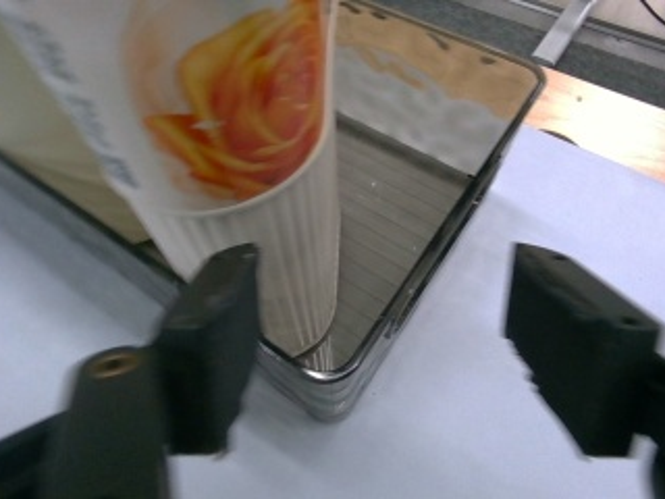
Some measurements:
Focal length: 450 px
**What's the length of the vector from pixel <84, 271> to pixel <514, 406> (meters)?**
About 0.208 meters

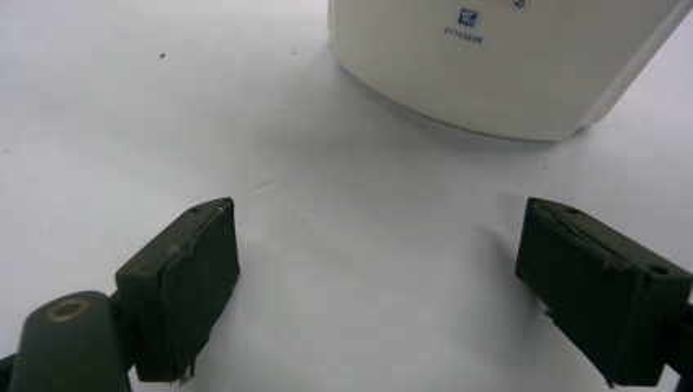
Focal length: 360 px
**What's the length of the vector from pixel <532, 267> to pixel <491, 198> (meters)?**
About 0.033 meters

